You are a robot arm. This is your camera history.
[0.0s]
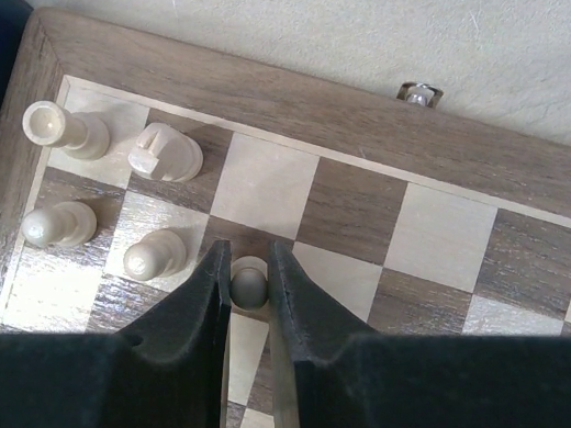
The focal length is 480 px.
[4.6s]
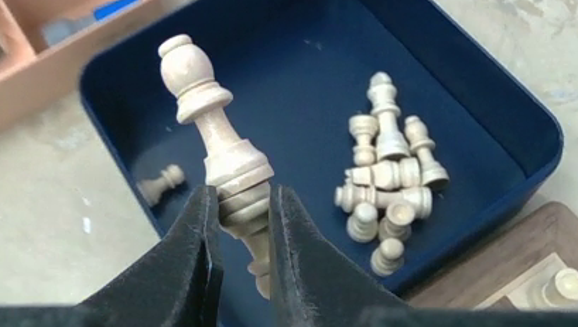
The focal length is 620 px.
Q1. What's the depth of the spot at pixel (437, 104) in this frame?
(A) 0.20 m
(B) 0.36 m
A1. (B)

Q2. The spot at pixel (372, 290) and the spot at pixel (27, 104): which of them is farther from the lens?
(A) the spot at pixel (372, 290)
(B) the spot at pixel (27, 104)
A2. (B)

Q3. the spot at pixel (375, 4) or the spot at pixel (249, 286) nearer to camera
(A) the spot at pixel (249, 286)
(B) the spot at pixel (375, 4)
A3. (A)

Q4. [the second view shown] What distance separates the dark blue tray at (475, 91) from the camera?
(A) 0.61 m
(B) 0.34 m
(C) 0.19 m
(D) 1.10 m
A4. (B)

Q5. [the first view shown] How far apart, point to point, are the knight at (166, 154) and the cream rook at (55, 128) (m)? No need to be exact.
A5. 0.04 m

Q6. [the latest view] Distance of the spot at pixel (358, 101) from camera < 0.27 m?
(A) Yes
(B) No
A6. (B)

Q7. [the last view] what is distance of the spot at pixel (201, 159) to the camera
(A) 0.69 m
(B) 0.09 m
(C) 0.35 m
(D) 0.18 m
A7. (C)

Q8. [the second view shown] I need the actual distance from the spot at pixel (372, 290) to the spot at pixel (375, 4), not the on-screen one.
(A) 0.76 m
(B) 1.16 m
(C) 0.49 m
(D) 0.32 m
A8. (D)

